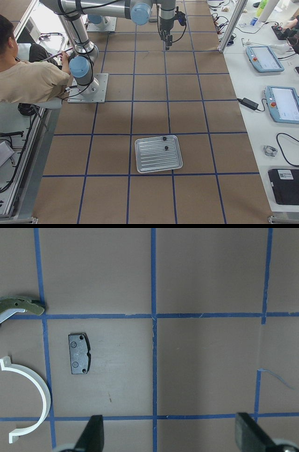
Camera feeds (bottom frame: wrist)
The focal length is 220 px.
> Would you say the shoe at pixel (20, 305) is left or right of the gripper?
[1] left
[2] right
1
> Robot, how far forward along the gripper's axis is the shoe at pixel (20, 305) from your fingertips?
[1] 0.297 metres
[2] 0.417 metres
1
